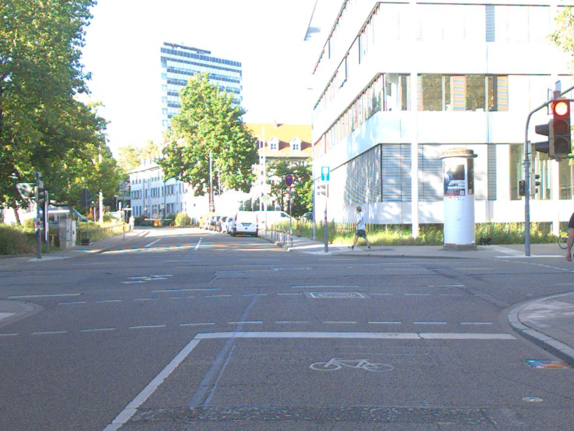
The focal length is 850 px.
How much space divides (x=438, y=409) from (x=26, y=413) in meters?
3.45

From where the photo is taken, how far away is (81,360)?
9912mm

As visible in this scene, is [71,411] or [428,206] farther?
[428,206]

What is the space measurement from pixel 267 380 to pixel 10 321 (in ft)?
25.1

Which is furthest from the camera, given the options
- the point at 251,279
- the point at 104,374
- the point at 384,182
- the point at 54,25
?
the point at 384,182

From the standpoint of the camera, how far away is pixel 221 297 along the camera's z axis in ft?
53.7

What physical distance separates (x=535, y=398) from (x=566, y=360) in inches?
90.9

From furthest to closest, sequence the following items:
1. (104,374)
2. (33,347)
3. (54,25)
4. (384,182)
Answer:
1. (384,182)
2. (54,25)
3. (33,347)
4. (104,374)

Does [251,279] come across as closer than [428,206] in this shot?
Yes

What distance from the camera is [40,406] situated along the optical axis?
24.7 feet

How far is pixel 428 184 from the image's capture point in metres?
47.0

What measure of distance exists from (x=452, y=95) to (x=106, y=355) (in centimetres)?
3940

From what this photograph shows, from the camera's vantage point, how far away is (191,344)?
34.8ft

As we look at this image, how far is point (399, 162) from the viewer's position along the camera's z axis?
46.9 m

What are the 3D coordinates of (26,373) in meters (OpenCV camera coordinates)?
(-2.77, 1.61, 9.31)

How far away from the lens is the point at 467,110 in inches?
2068

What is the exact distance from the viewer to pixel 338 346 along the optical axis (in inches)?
406

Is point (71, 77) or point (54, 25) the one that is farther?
point (71, 77)

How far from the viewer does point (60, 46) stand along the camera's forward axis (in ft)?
110

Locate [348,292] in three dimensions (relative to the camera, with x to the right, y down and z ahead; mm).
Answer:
(1247, 1490, 17073)

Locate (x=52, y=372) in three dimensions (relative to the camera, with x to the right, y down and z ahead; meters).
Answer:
(-2.52, 1.61, 9.37)

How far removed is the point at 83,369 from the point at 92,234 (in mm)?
48978

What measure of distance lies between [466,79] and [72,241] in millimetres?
23660
